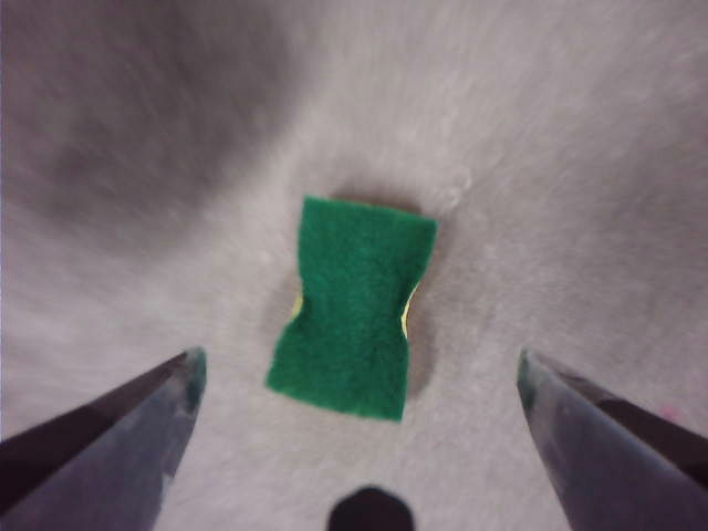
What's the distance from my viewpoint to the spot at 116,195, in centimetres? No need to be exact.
Estimated at 28 cm.
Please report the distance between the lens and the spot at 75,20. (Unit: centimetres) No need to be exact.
The depth is 29 cm.
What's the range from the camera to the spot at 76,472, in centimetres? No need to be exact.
The spot at 76,472 sits about 8 cm away.
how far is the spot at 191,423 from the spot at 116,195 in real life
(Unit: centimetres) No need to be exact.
It comes to 20 cm.
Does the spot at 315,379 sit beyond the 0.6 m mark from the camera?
No
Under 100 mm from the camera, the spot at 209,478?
No
